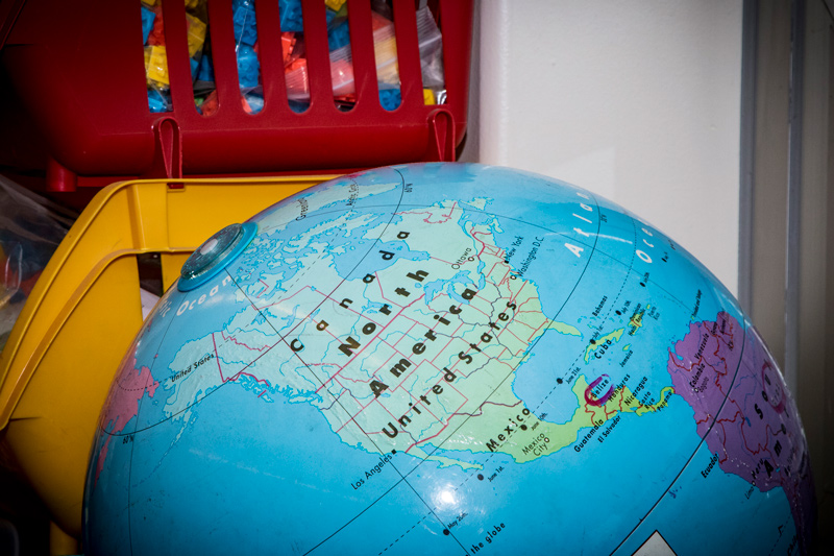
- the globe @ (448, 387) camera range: 13.3 inches
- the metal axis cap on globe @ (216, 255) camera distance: 15.9 inches
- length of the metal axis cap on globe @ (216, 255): 1.8 inches
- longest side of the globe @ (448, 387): 10.5 inches
